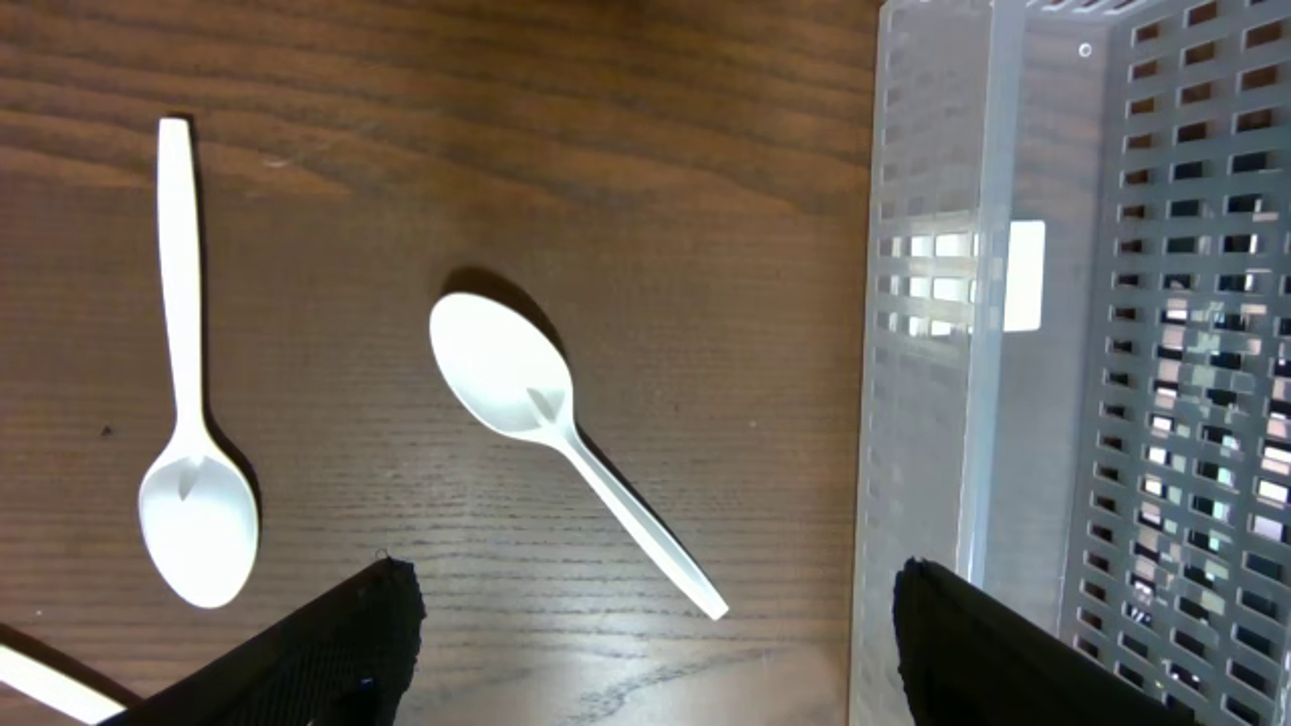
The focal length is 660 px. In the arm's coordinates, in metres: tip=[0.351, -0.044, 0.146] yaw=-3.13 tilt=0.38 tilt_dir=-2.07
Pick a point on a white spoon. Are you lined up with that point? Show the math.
White spoon: pixel (505, 370)
Spot straight below the gripper: (569, 406)
Gap right in the image: about -0.023 m
Gap up in the image: about 0.014 m
Image right, in the arm's axes = (cos(yaw), sin(yaw)) = (cos(-3.13), sin(-3.13)) = (-1.000, -0.012)
Image up, in the arm's axes = (-sin(yaw), cos(yaw)) = (0.012, -1.000)
Move = gap right * image right + gap up * image up = -0.023 * (-1.000, -0.012) + 0.014 * (0.012, -1.000) = (0.023, -0.014) m
New position = tip + move = (0.351, -0.044) + (0.023, -0.014) = (0.374, -0.058) m
Distance to move = sqrt(0.023^2 + (-0.014)^2) = 0.027 m
Lined up (within 0.02 m)? 0.027 >= 0.02, so no
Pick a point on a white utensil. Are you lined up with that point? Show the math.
White utensil: pixel (33, 678)
Spot straight below the gripper: (569, 406)
Gap right in the image: about -0.186 m
Gap up in the image: about -0.093 m
Image right, in the arm's axes = (cos(yaw), sin(yaw)) = (cos(-3.13), sin(-3.13)) = (-1.000, -0.012)
Image up, in the arm's axes = (-sin(yaw), cos(yaw)) = (0.012, -1.000)
Move = gap right * image right + gap up * image up = -0.186 * (-1.000, -0.012) + (-0.093) * (0.012, -1.000) = (0.185, 0.095) m
New position = tip + move = (0.351, -0.044) + (0.185, 0.095) = (0.536, 0.051) m
Distance to move = sqrt(0.185^2 + 0.095^2) = 0.208 m
Lined up (within 0.02 m)? 0.208 >= 0.02, so no
